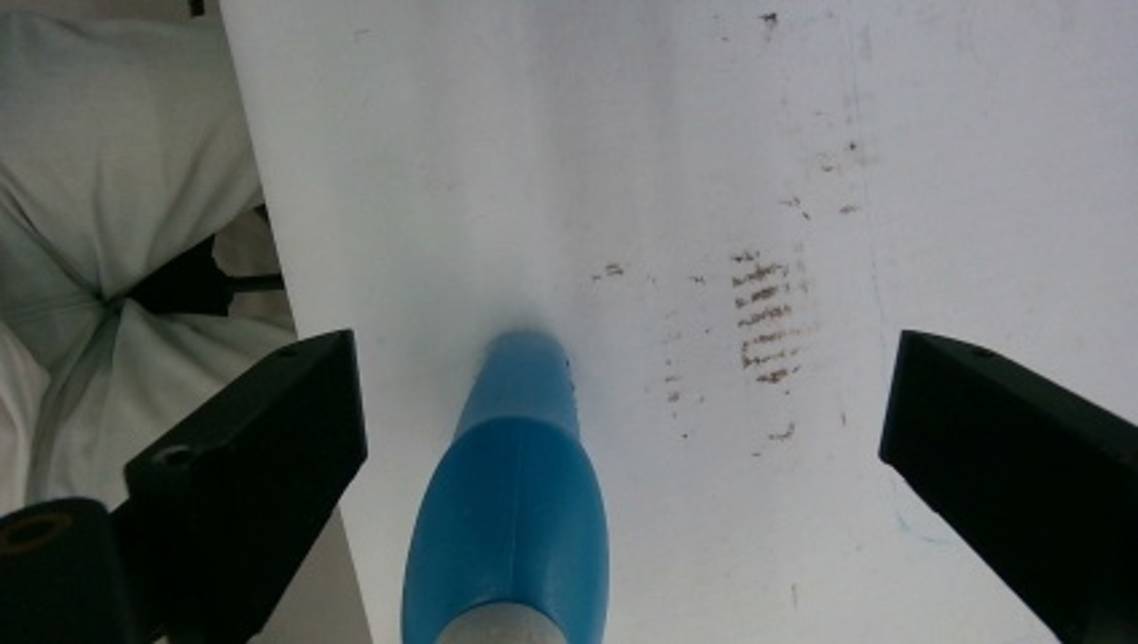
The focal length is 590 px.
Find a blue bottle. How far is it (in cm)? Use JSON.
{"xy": [508, 559], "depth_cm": 13.3}
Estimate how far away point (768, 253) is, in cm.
30.1
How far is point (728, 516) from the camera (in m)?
0.322
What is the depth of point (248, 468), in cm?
6.8
